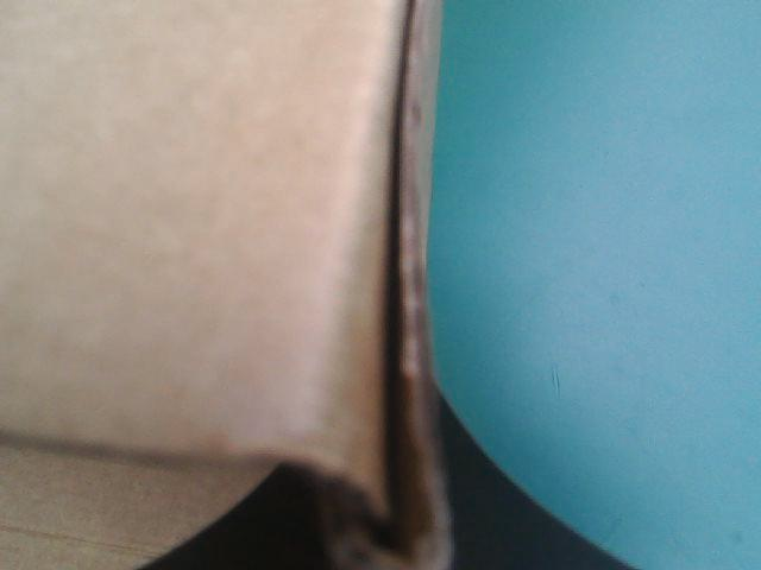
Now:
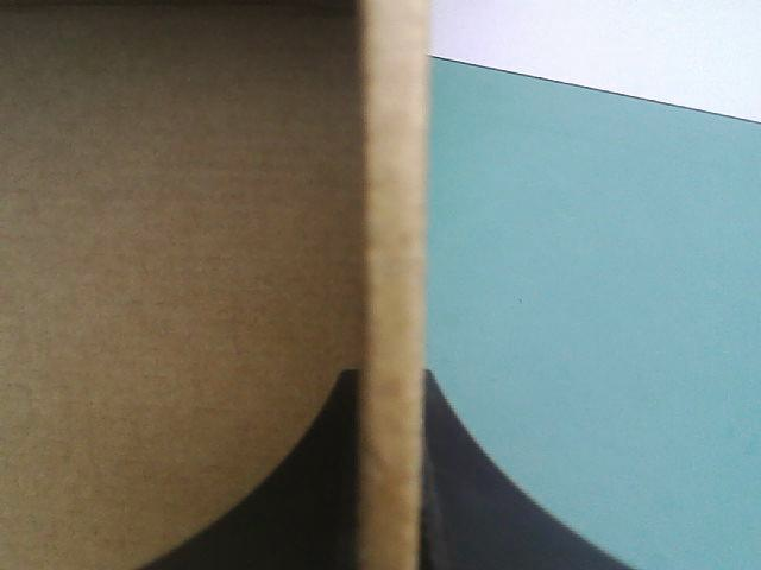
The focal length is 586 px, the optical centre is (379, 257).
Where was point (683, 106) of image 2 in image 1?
out of view
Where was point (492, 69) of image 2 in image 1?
out of view
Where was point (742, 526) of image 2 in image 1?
out of view
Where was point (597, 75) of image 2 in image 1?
out of view
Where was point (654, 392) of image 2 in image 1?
out of view
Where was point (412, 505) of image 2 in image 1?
moved
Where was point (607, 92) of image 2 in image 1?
out of view
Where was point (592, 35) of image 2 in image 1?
out of view
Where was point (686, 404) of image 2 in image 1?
out of view
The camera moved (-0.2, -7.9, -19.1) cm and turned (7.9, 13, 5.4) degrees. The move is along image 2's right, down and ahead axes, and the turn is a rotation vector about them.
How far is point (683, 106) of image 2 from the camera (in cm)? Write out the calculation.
In image 1: out of view, so can't triangulate
Depth: about 51.6 cm
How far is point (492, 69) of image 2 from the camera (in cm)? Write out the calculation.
In image 1: out of view, so can't triangulate
Depth: about 54.3 cm
